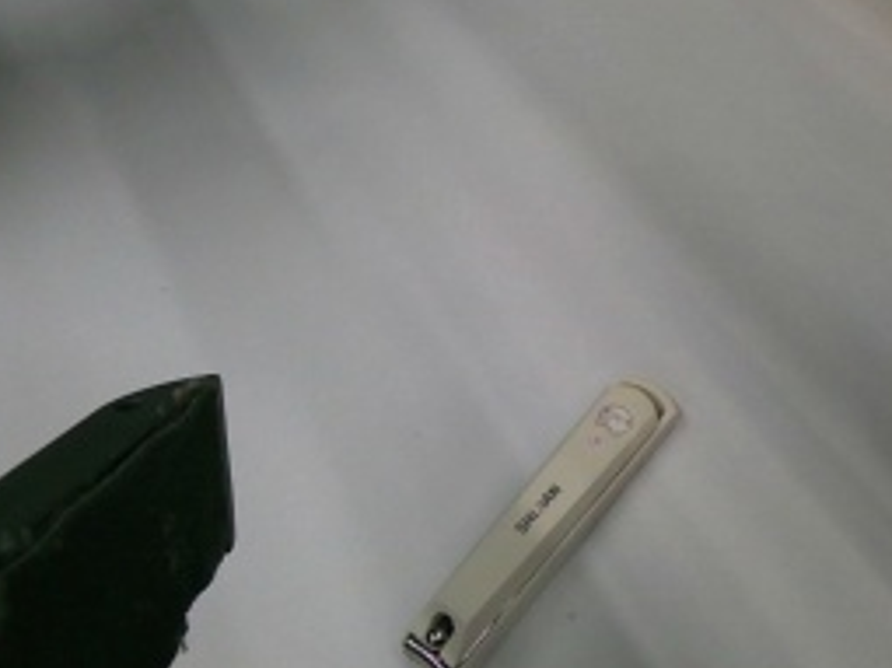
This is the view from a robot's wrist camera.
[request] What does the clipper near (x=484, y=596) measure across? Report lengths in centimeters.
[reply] 1.4 centimeters
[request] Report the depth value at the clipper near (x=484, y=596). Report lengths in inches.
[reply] 5.3 inches
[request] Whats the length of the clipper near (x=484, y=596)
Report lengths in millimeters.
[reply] 69 millimeters
